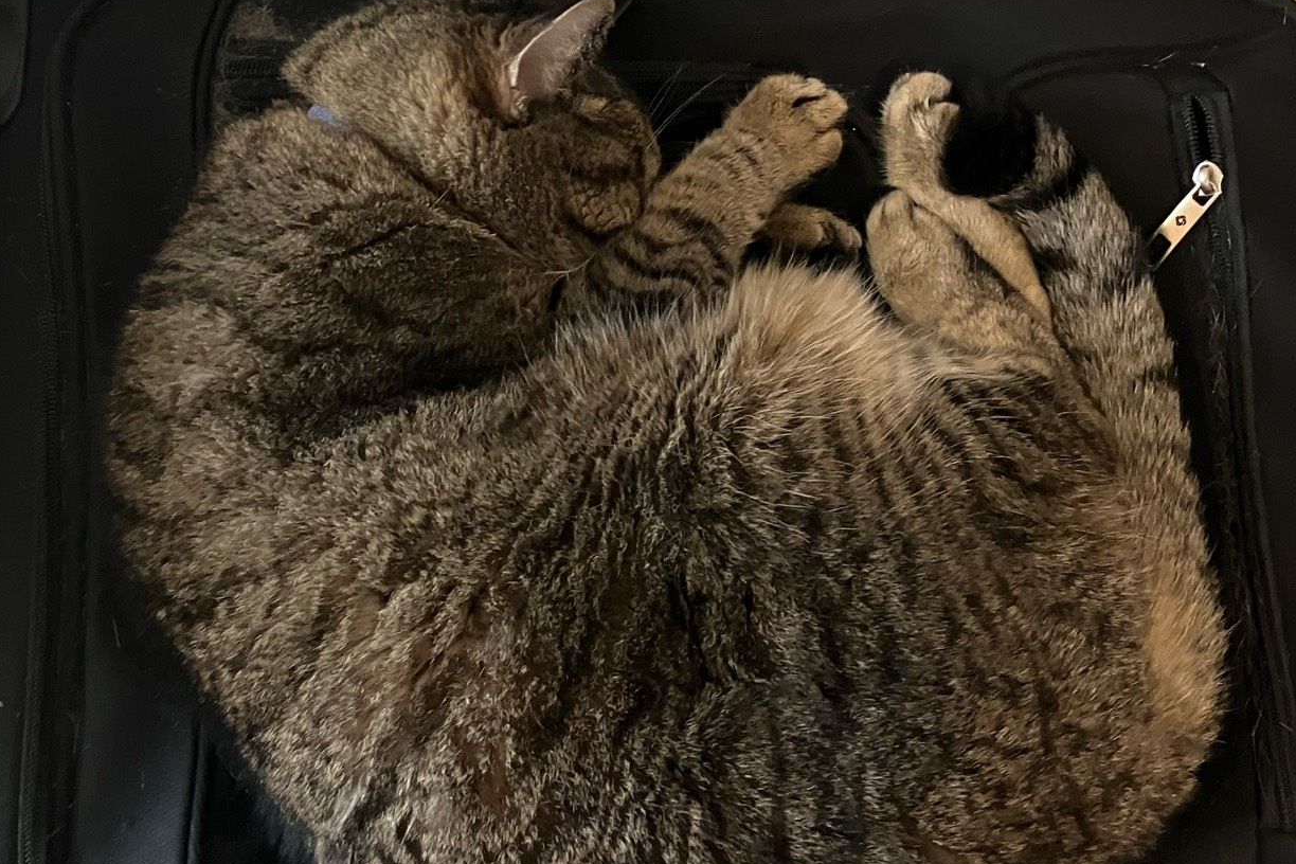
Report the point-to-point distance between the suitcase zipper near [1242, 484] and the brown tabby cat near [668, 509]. 0.221 meters
